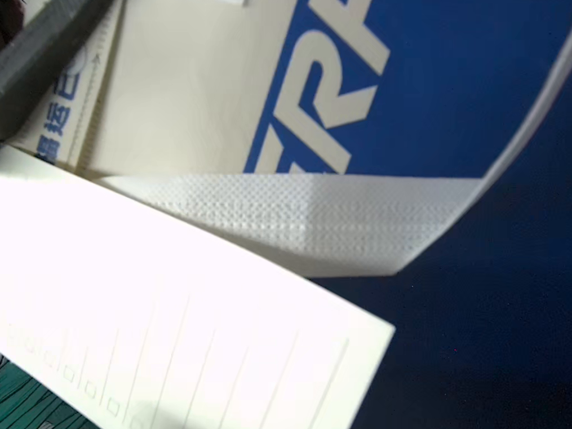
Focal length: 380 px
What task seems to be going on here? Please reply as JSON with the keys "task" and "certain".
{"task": "handling or sorting flat items such as paper and packaging", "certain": false}
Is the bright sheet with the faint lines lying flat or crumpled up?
It looks flat, not crumpled.
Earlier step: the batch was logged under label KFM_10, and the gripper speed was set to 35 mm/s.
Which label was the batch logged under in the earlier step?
The batch was logged under label KFM_10.
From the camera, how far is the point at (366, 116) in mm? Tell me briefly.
Depth: 102 millimeters.
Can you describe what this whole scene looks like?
A bright white sheet with faint printed lines and a row of small boxes lies across the lower left, next to a white textured item with a thin strap that looks like a face mask. Behind them are a deep blue surface with large pale letters and a cream area, with some blue characters near the left edge. A dark gripper finger reaches in at the upper left.
